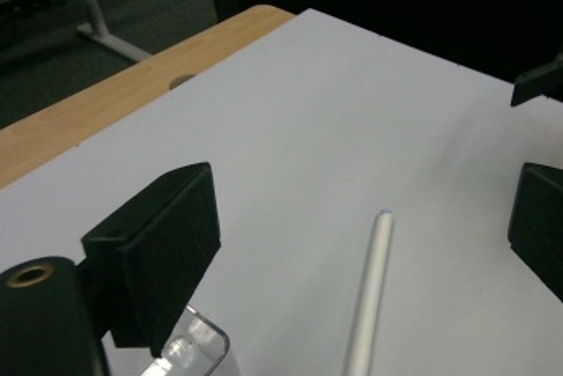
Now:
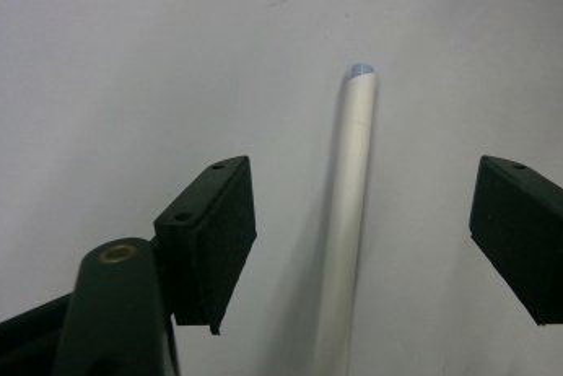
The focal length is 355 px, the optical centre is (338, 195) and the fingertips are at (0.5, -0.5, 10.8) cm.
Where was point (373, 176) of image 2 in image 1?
[389, 269]
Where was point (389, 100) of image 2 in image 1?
[400, 228]
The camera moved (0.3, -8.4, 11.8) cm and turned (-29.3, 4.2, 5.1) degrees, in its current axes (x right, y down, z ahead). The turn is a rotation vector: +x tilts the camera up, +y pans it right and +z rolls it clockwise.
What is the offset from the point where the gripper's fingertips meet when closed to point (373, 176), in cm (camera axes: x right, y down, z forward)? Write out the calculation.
In image 1: (389, 269)
Lens distortion: small
Without the rotation = (389, 269) rotated by (29.3, -4.2, -5.1) degrees = (361, 79)
Disparity in y = 79 - 176 = -97 px
Pixels from centre = 79 - 195 = -116 px
Depth = (focal length * move down - pixels from centre * move ahead) / disparity = (355 * (-8.4) - (-116) * 11.8) / (-97) = (-2982 - (-1368.8)) / (-97) = -1613.2 / (-97) = 16.6 cm
Right of the camera = (x - centre x) * depth / focal length = (373 - 338) * 16.6 / 355 = 1.6 cm
Down from the camera = (y - centre y) * depth / focal length = (176 - 195) * 16.6 / 355 = -0.9 cm
Offset = (right, down, depth) - fingertips = (1.6, -0.9, 16.6) - (0.5, -0.5, 10.8) = (1.1, -0.4, 5.8) cm
Between the fingers? no
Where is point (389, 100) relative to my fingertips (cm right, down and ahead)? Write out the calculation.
In image 1: (400, 228)
Lens distortion: small
Without the rotation = (400, 228) rotated by (29.3, -4.2, -5.1) degrees = (372, 33)
Disparity in y = 33 - 100 = -67 px
Pixels from centre = 33 - 195 = -162 px
Depth = (focal length * move down - pixels from centre * move ahead) / disparity = (355 * (-8.4) - (-162) * 11.8) / (-67) = (-2982 - (-1911.6)) / (-67) = -1070.4 / (-67) = 16.0 cm
Right of the camera = (x - centre x) * depth / focal length = (389 - 338) * 16.0 / 355 = 2.3 cm
Down from the camera = (y - centre y) * depth / focal length = (100 - 195) * 16.0 / 355 = -4.3 cm
Offset = (right, down, depth) - fingertips = (2.3, -4.3, 16.0) - (0.5, -0.5, 10.8) = (1.8, -3.8, 5.2) cm
Between the fingers? no
